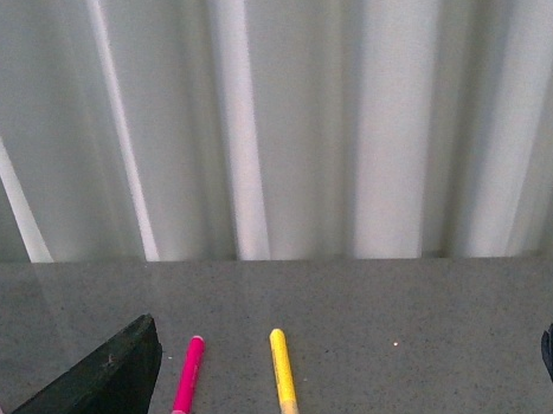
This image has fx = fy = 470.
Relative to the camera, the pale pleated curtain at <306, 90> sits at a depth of 56.5 centimeters.
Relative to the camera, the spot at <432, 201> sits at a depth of 63.5 centimeters.
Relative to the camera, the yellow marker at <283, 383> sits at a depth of 44.4 centimeters.
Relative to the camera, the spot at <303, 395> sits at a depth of 44.0 centimeters.
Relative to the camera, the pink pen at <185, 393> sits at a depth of 44.2 centimeters.
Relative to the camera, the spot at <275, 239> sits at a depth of 64.6 centimeters.
